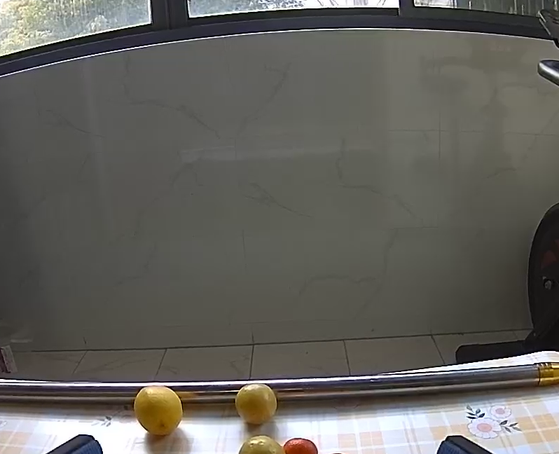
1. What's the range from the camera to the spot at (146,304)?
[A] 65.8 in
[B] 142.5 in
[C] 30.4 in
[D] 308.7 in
[A]
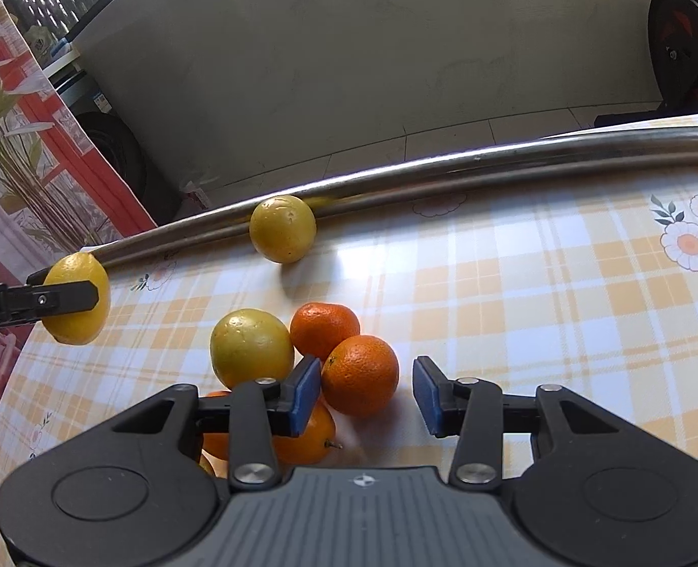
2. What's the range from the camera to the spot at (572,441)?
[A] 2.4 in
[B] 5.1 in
[A]
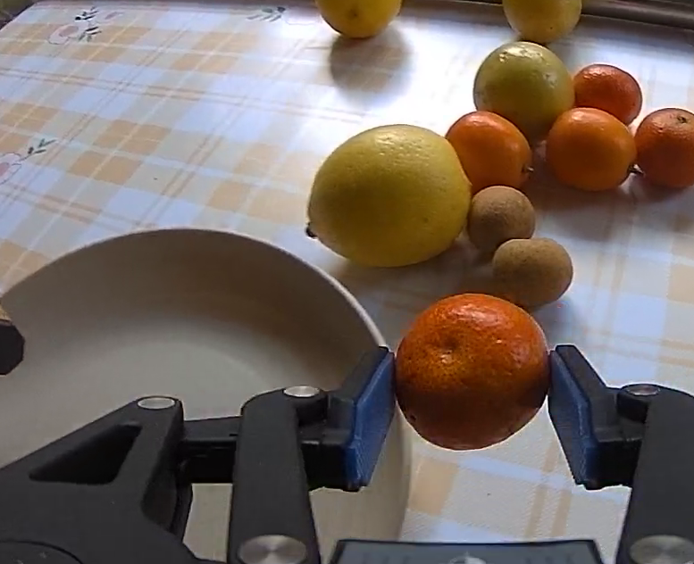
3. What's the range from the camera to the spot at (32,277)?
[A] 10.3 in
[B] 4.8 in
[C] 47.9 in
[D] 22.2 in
[A]
